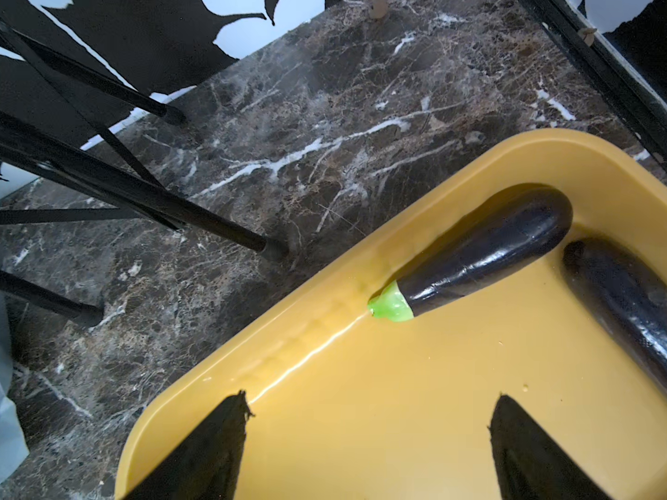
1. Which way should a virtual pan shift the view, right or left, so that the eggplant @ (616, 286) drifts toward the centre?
right
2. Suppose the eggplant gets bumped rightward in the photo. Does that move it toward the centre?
no
